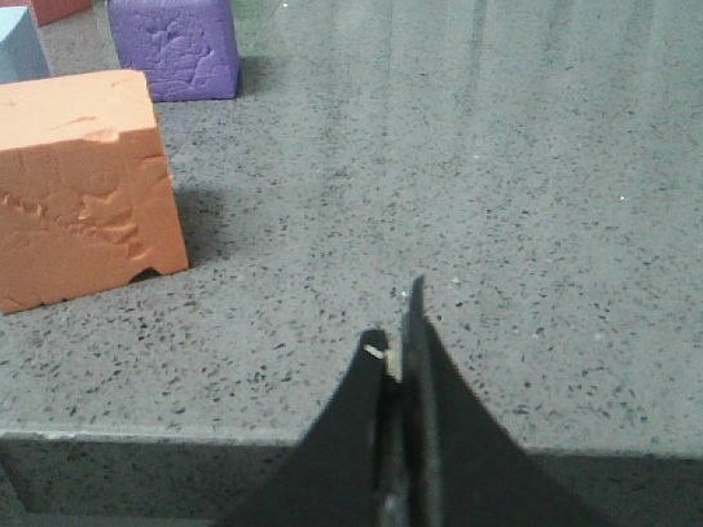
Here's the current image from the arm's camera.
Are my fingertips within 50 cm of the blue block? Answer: yes
